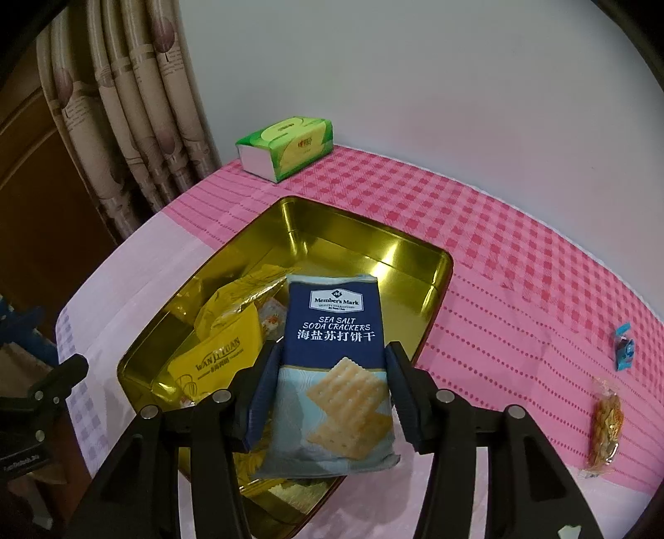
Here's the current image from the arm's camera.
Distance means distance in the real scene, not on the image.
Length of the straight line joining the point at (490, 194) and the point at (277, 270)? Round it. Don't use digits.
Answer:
Thirteen inches.
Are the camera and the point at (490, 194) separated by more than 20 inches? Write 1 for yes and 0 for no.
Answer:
0
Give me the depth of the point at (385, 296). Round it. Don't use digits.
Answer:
Nine inches.
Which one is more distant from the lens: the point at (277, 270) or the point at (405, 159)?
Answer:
The point at (405, 159).
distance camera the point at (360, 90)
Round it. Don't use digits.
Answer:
Thirteen inches.
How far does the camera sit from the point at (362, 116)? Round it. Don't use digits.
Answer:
Fourteen inches.
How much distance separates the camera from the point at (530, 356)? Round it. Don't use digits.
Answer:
Seven inches.
